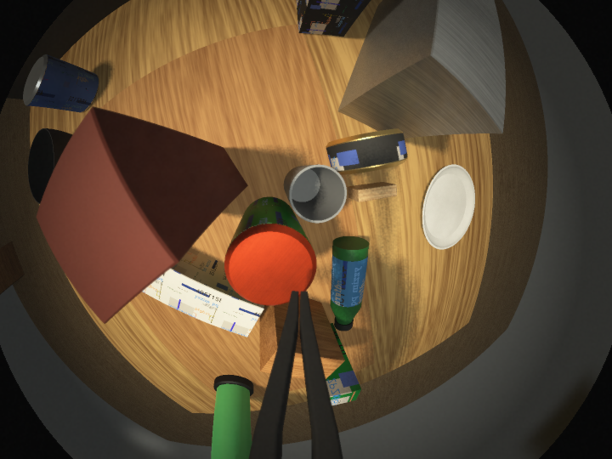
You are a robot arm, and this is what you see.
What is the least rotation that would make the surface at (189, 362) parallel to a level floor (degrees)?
0

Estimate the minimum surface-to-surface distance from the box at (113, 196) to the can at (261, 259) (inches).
0.8

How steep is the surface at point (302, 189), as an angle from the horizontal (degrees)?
0

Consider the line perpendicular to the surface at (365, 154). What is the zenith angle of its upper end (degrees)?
30

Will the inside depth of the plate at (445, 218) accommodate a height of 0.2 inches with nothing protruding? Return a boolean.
True

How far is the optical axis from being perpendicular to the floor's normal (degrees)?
69

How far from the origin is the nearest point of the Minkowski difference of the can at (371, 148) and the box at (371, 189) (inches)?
0.9

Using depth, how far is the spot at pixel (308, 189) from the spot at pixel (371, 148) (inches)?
4.0

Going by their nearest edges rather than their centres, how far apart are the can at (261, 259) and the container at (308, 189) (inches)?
0.2

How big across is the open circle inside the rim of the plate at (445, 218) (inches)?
5.6

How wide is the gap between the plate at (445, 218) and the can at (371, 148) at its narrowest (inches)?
3.6

